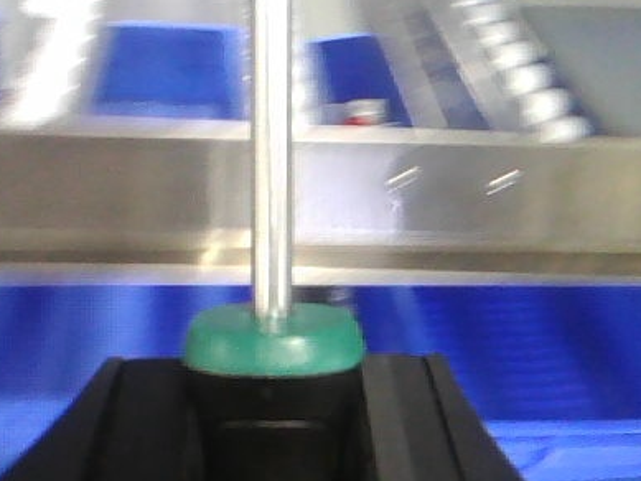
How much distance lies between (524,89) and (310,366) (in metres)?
0.44

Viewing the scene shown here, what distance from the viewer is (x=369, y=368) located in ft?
0.35

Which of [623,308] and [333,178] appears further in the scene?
[623,308]

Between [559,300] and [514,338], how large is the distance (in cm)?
7.3

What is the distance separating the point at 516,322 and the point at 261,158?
916 mm

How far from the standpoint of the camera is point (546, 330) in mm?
988

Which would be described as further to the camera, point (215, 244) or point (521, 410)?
point (521, 410)

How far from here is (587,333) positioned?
0.98 m

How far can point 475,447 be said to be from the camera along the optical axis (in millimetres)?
92

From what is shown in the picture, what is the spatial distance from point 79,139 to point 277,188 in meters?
0.30

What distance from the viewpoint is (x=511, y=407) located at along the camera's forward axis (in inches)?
36.98

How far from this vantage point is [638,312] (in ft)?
3.04

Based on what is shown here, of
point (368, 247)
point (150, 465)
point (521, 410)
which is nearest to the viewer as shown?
point (150, 465)

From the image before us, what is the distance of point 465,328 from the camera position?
0.97 m

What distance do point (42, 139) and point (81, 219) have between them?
50 millimetres

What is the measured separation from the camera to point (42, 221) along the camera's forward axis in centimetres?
40.7

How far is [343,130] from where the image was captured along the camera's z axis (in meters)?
0.41

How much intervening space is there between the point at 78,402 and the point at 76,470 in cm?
1.5

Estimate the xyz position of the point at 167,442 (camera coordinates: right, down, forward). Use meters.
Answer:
(-0.018, 0.023, 0.093)

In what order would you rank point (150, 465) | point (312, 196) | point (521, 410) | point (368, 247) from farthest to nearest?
point (521, 410) → point (368, 247) → point (312, 196) → point (150, 465)

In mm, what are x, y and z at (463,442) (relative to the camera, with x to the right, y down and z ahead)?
(16, 22, 92)

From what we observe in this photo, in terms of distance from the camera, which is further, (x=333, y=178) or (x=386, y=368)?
(x=333, y=178)

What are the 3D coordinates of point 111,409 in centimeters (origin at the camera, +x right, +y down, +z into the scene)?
(-2.5, 2.1, 9.8)
